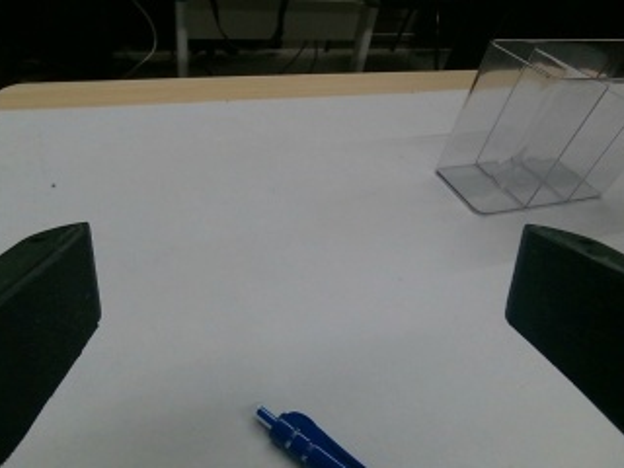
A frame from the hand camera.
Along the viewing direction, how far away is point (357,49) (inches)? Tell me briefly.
Approximately 69.9in.
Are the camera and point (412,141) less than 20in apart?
yes
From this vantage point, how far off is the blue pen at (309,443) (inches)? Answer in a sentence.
It's about 6.7in away.
